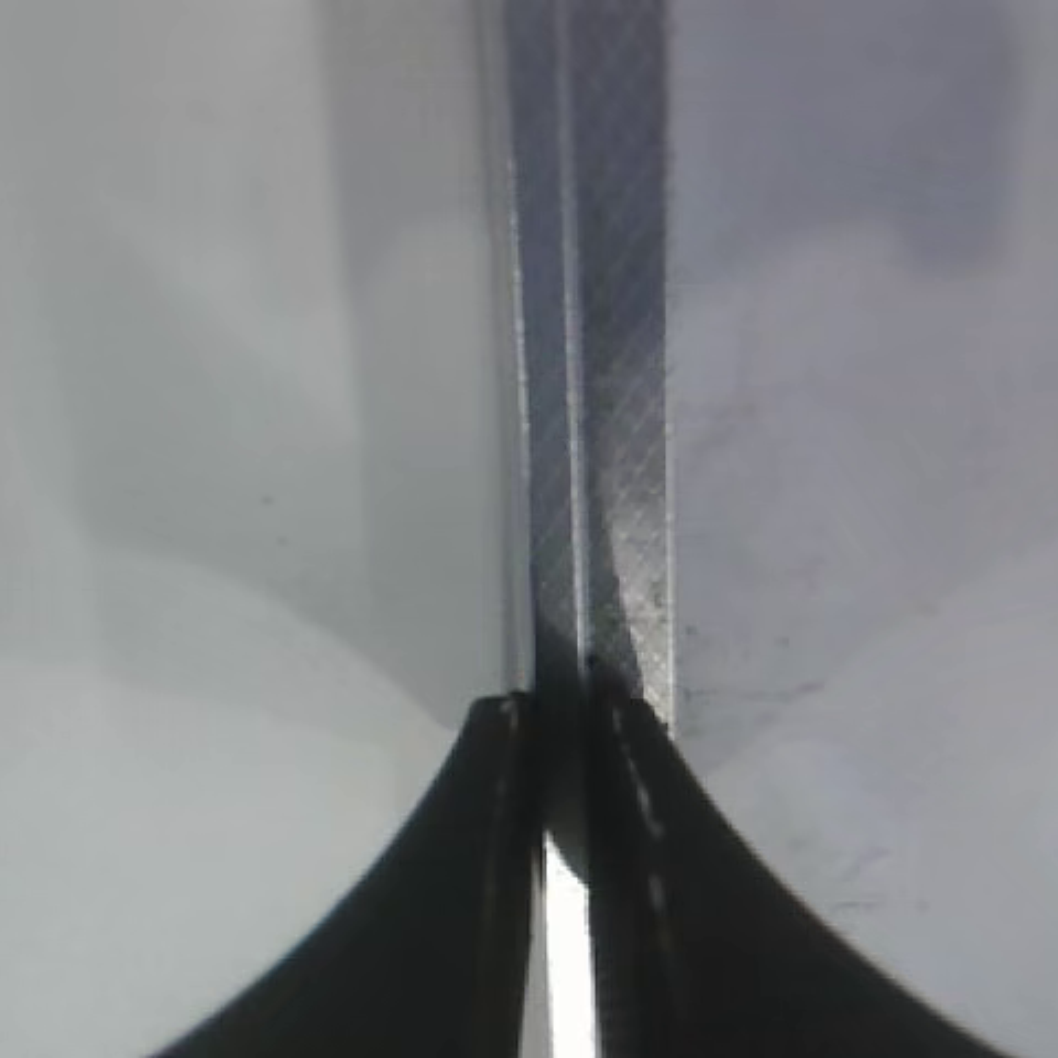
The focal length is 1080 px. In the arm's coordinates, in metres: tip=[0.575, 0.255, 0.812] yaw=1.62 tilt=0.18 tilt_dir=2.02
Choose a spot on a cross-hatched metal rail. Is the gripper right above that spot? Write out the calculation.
Cross-hatched metal rail: at (600, 439)
Going straight down, the gripper lands at: (556, 779)
Error right in the picture ≈ 0.005 m
Error up in the picture ≈ 0.040 m
Picture right, in the arm's axes = (cos(yaw), sin(yaw)) = (cos(1.62), sin(1.62)) = (-0.049, 0.999)
Picture up, in the arm's axes = (-sin(yaw), cos(yaw)) = (-0.999, -0.049)
Move = error right · picture right + error up · picture up = 0.005 · (-0.049, 0.999) + 0.040 · (-0.999, -0.049) = (-0.040, 0.003) m
Target = tip + move = (0.575, 0.255) + (-0.040, 0.003) = (0.535, 0.258) m
Length of the move = √((-0.040)² + 0.003²) = 0.040 m
Lined up (within 0.02 m)? 0.040 ≥ 0.02, so no
